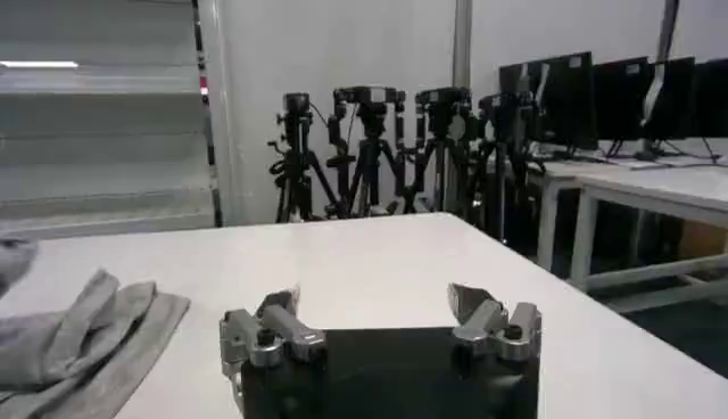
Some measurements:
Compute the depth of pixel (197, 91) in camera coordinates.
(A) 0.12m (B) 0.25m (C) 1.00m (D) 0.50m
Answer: C
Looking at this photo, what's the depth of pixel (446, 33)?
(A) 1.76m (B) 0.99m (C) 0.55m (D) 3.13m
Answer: A
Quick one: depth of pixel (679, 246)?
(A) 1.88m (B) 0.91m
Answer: A
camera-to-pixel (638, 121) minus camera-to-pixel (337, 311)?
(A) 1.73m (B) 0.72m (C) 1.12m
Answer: C
